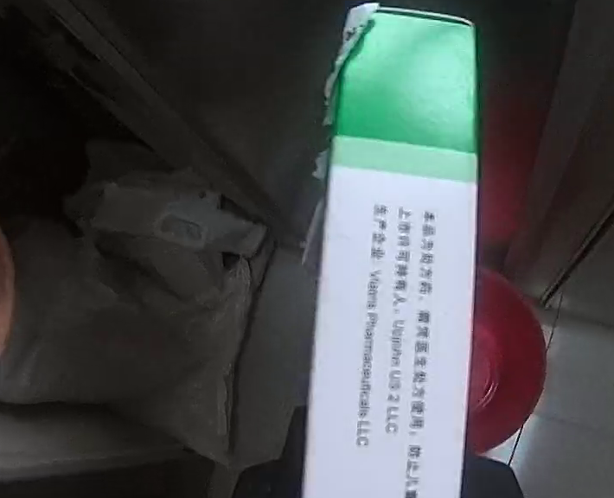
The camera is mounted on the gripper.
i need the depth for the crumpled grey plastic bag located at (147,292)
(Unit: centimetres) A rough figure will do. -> 67 cm
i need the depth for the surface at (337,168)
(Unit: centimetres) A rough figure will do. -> 8 cm
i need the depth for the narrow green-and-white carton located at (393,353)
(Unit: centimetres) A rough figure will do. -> 8 cm
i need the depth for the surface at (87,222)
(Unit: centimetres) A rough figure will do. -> 60 cm
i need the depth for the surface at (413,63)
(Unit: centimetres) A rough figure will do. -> 9 cm
